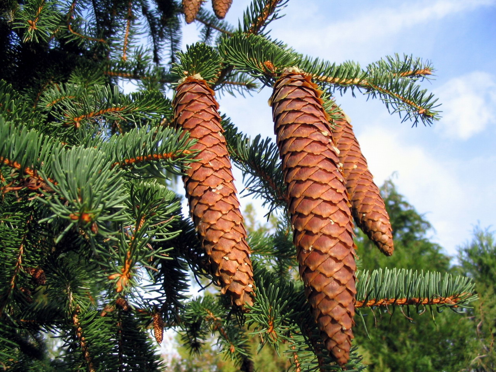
wondering how long the long spruce cone seen at (316, 209) is
(A) 27.0 centimetres (B) 13.5 centimetres (C) 19.1 centimetres
B
Could you estimate how far the long spruce cone seen at (316, 209) is from the camera?
(A) 24.8 centimetres (B) 12.7 centimetres
A
